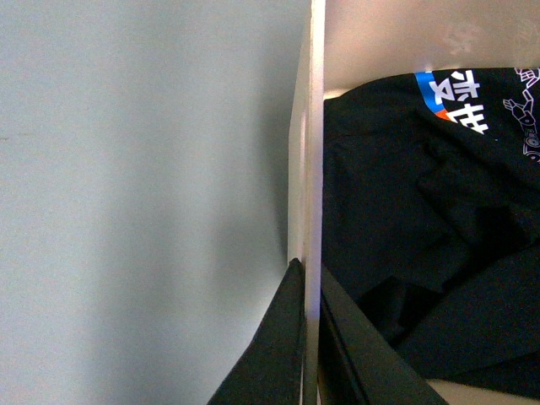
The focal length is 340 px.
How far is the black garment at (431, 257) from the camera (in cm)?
26.9
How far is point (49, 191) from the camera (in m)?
0.355
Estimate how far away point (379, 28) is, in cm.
21.0
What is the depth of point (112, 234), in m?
0.348
